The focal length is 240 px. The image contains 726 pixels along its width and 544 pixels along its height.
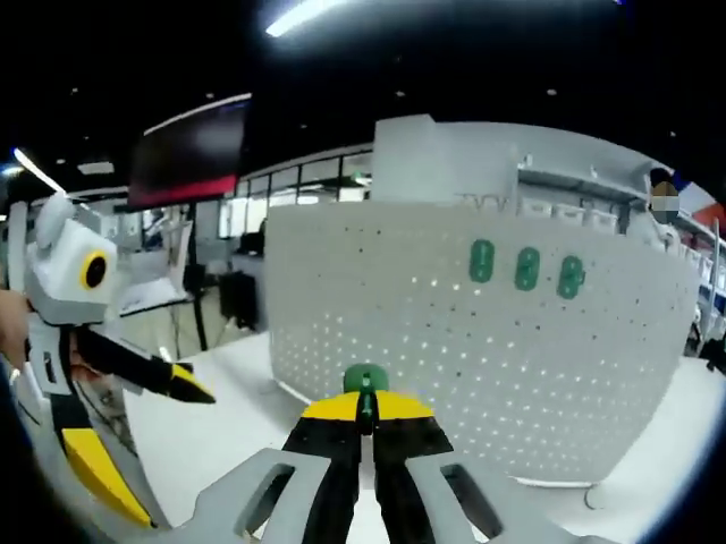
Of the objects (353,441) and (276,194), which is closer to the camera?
(353,441)

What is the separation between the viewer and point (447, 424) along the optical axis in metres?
0.277

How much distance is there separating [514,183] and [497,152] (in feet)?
2.579

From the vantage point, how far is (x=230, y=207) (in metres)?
4.771

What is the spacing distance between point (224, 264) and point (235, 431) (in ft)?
15.313

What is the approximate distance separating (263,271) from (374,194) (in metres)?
1.579

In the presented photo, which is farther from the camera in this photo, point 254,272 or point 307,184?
point 307,184

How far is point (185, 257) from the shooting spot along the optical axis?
629 mm

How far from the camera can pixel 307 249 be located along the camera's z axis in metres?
0.365

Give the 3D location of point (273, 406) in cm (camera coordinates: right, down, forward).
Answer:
(-18.4, 24.8, 40.0)

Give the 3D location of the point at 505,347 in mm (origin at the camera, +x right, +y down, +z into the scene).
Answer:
(154, 75, 230)

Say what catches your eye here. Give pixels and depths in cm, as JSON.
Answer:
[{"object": "green hook assembly", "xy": [364, 380], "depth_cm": 12.1}, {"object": "white pegboard mounting plate", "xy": [453, 329], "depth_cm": 26.2}]

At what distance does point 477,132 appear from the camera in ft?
7.140

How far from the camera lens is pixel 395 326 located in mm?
302

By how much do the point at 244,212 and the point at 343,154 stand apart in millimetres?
2719

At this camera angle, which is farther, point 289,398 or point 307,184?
point 307,184

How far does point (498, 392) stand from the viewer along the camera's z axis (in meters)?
0.237

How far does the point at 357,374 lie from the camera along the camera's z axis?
0.403 feet
